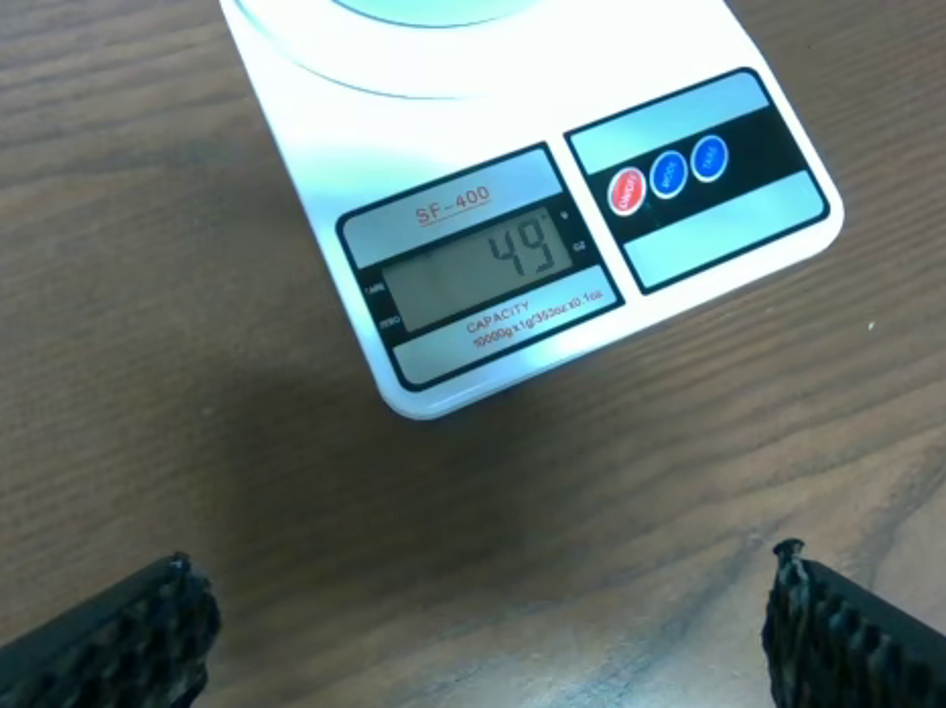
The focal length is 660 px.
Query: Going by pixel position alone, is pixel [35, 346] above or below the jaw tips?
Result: Above
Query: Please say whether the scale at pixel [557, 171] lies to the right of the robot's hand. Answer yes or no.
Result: Yes
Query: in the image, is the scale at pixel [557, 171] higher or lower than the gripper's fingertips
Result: Higher
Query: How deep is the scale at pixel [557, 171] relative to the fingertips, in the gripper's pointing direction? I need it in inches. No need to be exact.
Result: Roughly 5 in
